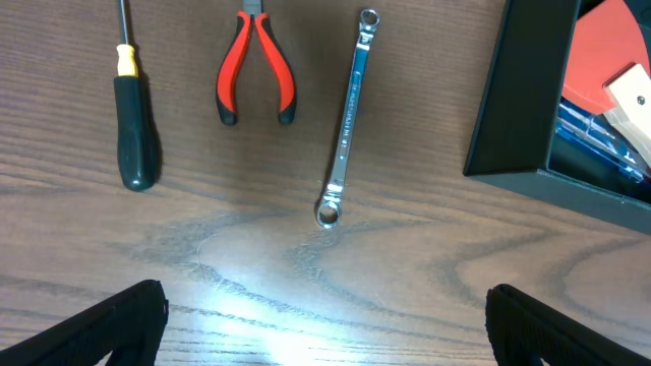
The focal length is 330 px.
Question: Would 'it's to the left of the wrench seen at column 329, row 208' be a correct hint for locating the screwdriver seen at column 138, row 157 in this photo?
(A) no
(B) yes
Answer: (B) yes

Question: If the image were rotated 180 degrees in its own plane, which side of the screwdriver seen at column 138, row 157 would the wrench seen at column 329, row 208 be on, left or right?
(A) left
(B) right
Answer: (A) left

